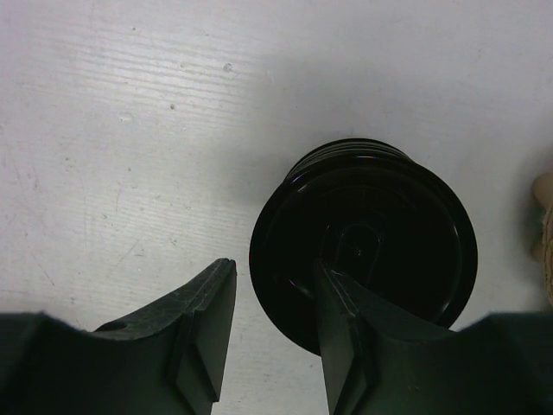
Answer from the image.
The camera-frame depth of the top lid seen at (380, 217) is 14 cm.
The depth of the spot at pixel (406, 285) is 15 cm.
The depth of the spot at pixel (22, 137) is 20 cm.
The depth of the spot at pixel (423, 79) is 20 cm.
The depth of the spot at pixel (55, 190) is 21 cm.
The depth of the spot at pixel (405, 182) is 13 cm.
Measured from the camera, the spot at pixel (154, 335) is 6 cm away.
